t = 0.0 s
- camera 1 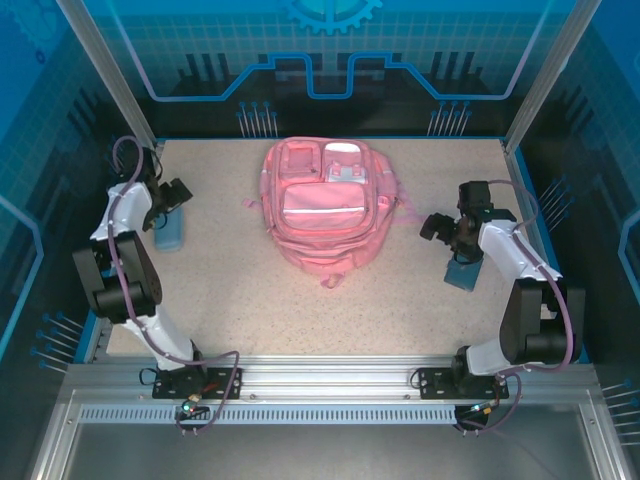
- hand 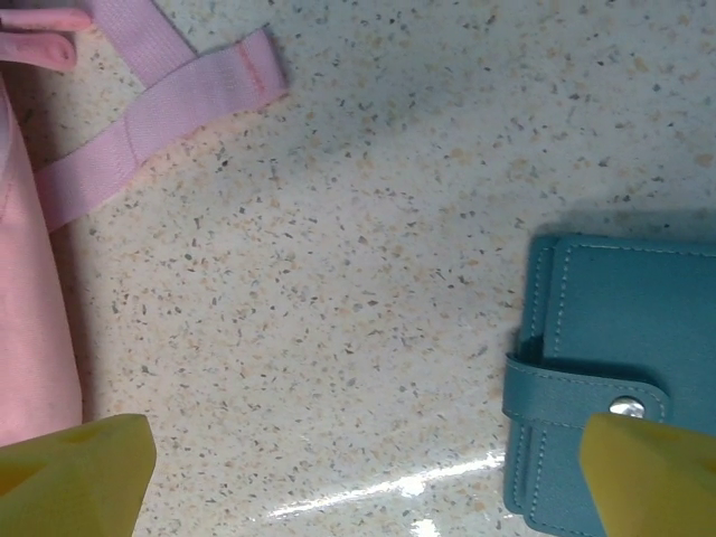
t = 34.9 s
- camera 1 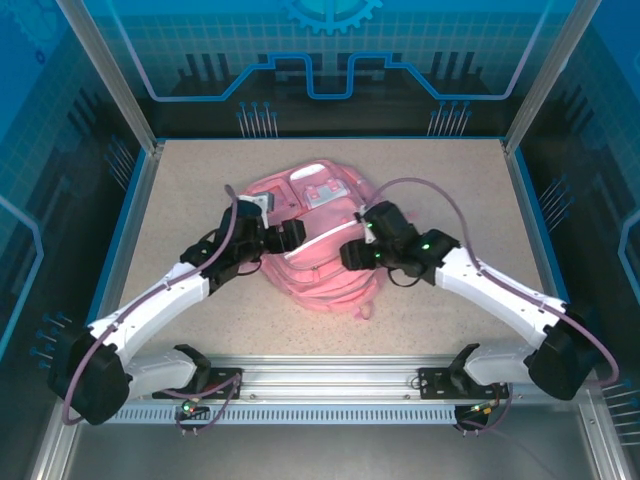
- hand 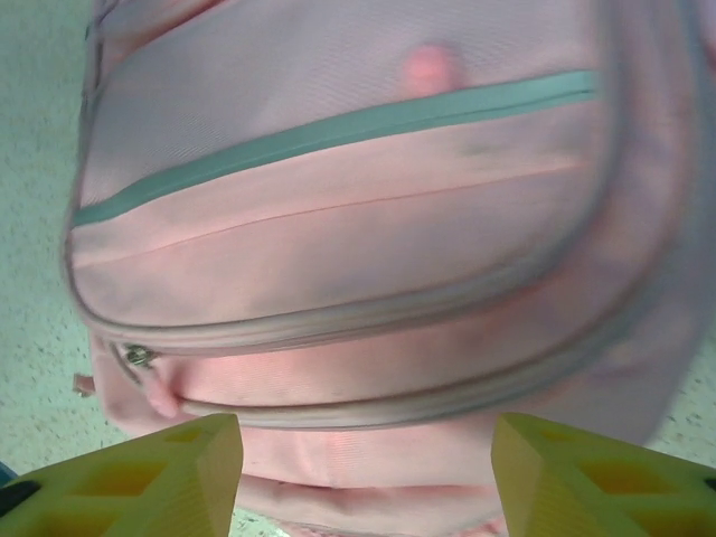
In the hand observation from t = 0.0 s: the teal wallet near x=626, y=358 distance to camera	13.8 centimetres
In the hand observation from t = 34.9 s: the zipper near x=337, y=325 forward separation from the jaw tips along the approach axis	4.3 centimetres
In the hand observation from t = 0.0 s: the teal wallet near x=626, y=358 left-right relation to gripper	Right
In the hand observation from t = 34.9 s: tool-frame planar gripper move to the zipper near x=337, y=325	Left: 0.8 centimetres; up: 0.0 centimetres
